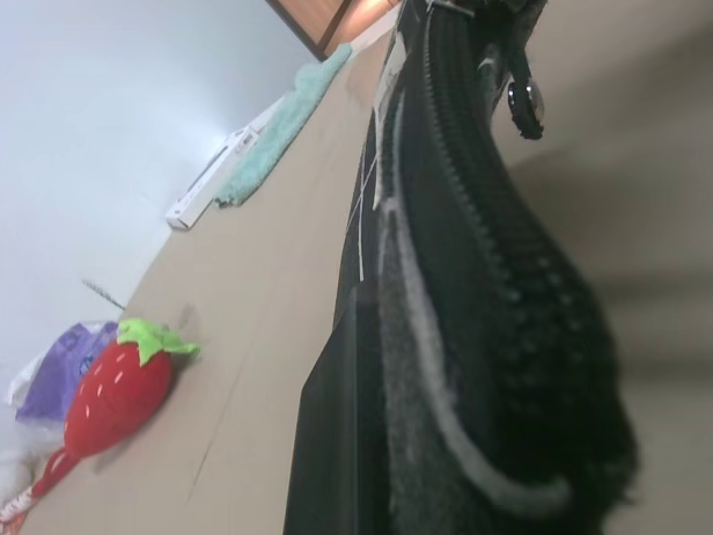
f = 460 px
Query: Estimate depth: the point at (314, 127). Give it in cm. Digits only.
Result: 52.6
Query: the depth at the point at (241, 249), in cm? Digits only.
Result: 44.3
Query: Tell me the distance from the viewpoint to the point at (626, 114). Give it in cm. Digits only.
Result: 18.6
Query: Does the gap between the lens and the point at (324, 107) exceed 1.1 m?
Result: no
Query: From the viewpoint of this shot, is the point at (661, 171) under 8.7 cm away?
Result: no
